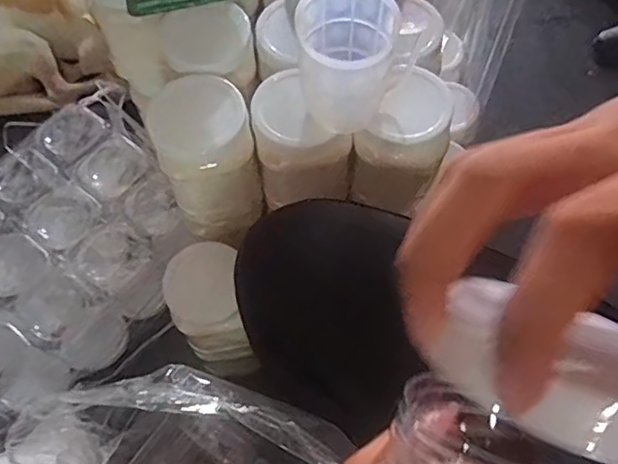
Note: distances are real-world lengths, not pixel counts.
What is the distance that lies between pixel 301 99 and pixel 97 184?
15.97 inches

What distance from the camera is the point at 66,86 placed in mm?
1059

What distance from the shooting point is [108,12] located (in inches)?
25.34

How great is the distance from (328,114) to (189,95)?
0.135 metres

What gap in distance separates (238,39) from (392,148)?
198 millimetres

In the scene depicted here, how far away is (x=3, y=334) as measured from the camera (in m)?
0.772

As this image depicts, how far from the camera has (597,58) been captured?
3.569 ft

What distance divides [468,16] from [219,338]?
64.4cm

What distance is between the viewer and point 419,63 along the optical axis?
571 mm

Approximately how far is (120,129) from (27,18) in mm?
314

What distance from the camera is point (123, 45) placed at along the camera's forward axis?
0.681m

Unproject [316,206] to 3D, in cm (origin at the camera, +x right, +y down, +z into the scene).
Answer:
(0.7, -2.0, 47.5)

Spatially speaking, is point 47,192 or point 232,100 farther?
point 47,192

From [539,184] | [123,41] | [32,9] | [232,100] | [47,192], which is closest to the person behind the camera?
[539,184]

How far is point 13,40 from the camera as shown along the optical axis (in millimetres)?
1019

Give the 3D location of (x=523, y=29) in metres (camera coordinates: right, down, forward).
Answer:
(0.410, -0.384, 1.110)

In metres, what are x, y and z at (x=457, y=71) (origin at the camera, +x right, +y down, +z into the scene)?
(0.237, -0.254, 0.927)

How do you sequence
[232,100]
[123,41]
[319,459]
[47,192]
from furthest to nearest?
[47,192] > [123,41] > [232,100] > [319,459]

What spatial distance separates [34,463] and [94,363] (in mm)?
409

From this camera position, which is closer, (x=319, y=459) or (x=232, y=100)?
(x=319, y=459)

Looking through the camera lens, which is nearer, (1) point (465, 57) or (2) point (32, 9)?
(1) point (465, 57)

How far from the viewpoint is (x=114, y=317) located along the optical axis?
0.837 m

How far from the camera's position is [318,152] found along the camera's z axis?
1.811 feet
